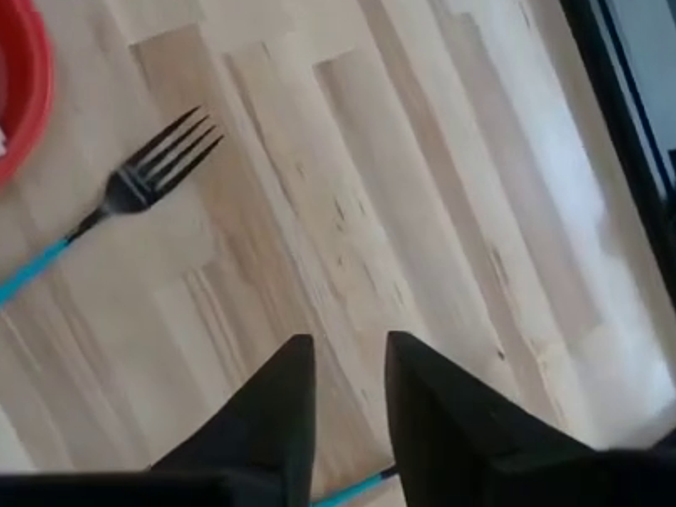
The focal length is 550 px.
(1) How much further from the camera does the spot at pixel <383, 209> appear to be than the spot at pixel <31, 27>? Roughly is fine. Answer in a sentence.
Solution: From the viewpoint, the spot at pixel <383, 209> is farther than the spot at pixel <31, 27> by approximately 89 millimeters.
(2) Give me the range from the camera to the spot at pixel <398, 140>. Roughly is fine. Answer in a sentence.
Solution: The spot at pixel <398, 140> lies at roughly 333 millimeters from the camera.
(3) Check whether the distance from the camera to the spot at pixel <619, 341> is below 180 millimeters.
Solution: No.
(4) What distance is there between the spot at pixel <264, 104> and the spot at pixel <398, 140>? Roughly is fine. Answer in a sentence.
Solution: A string stretched from the spot at pixel <264, 104> to the spot at pixel <398, 140> would measure 85 millimeters.
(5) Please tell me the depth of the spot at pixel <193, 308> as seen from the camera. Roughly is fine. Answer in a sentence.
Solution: Relative to the camera, the spot at pixel <193, 308> sits at a depth of 282 millimeters.
